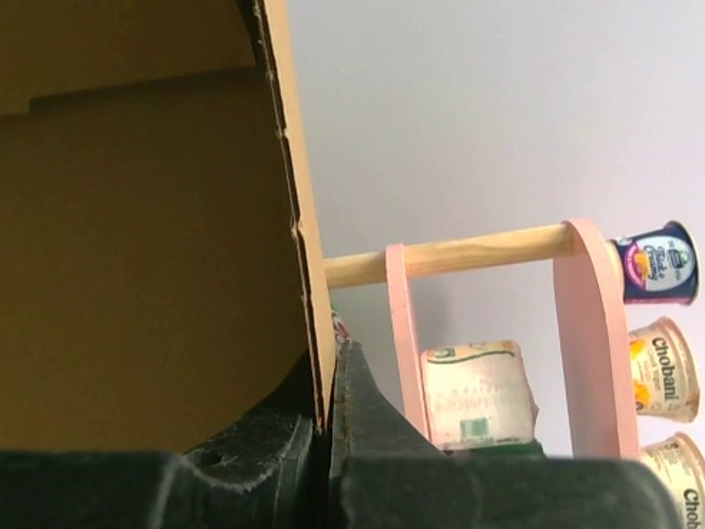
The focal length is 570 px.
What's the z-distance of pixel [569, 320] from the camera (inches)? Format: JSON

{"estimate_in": 22.0}

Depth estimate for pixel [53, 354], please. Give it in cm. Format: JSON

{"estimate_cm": 17.3}

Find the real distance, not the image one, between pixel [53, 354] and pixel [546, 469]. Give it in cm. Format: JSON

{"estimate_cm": 17.5}

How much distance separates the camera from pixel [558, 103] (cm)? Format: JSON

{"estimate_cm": 59.2}

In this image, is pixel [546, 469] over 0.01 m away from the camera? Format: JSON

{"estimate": true}

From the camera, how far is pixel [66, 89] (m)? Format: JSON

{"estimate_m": 0.168}

